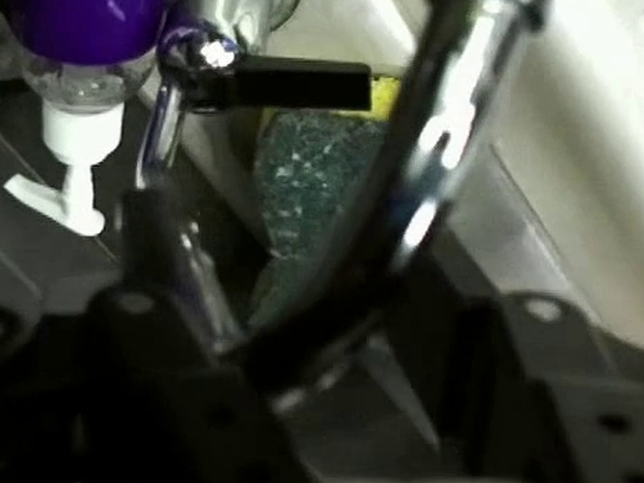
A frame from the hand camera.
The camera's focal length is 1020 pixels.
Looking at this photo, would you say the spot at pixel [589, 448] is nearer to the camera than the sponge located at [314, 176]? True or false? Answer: true
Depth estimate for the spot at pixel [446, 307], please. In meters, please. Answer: 0.148 meters
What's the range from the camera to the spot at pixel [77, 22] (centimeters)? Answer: 28.7 centimeters
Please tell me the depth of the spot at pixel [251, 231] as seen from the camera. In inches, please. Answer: 16.2 inches
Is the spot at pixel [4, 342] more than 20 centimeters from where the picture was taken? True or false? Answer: false
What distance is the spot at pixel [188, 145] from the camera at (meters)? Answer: 0.384 meters
